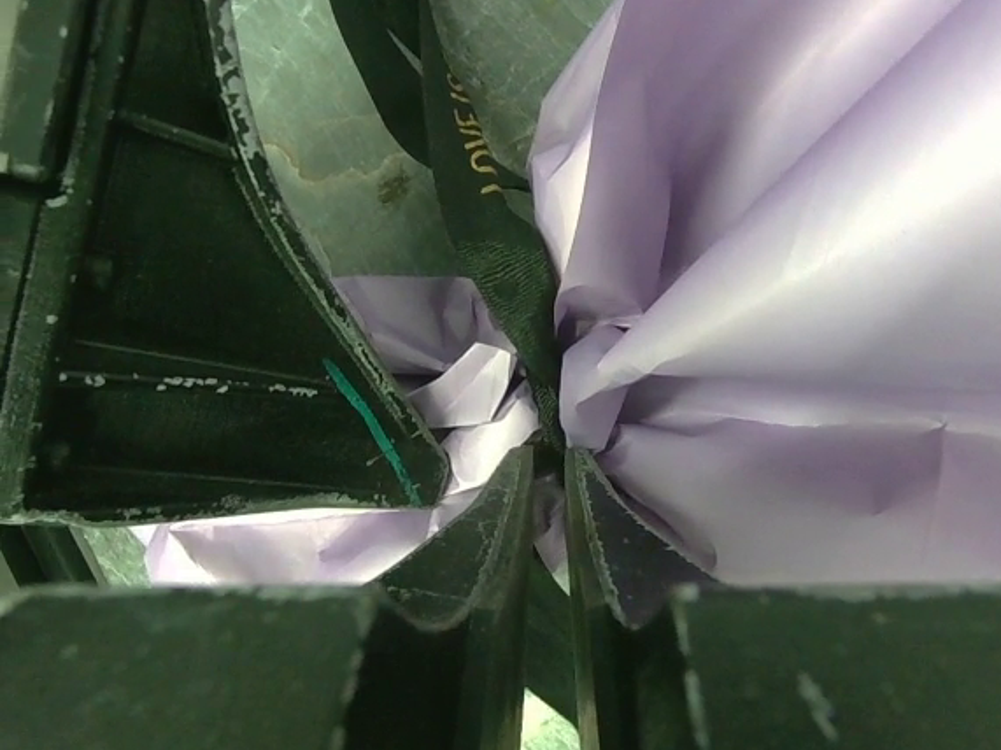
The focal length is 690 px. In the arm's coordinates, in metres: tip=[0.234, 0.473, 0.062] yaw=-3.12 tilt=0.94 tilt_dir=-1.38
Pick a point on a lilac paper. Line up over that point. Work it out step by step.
Lilac paper: pixel (828, 174)
Spot straight below the gripper: (548, 468)
Gap right in the picture ≈ 0.053 m
Gap up in the picture ≈ 0.049 m
Picture right, in the arm's axes = (cos(yaw), sin(yaw)) = (cos(-3.12), sin(-3.12)) = (-1.000, -0.022)
Picture up, in the arm's axes = (-sin(yaw), cos(yaw)) = (0.022, -1.000)
Move = gap right × picture right + gap up × picture up = 0.053 × (-1.000, -0.022) + 0.049 × (0.022, -1.000) = (-0.052, -0.050) m
New position = tip + move = (0.234, 0.473) + (-0.052, -0.050) = (0.182, 0.423) m
Distance to move = √((-0.052)² + (-0.050)²) = 0.072 m
Already lined up (within 0.02 m)? 0.072 ≥ 0.02, so no
